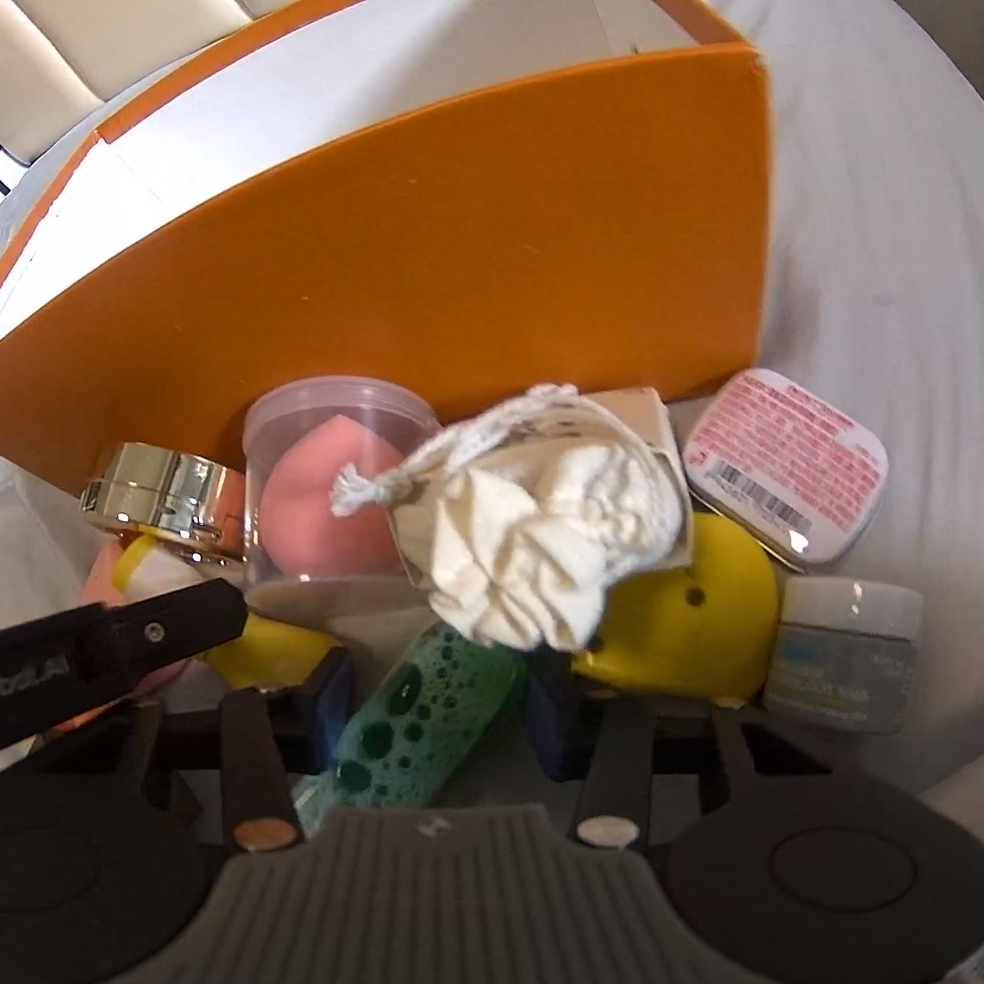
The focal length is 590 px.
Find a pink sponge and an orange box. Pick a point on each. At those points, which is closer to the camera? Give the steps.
Pink sponge: at (302, 537), depth: about 15.8 cm
Orange box: at (571, 223), depth: about 11.5 cm
Depths: 11.5 < 15.8
Closer: orange box
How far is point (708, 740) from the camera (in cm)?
8.1
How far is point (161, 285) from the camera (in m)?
0.128
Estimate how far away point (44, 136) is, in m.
0.978
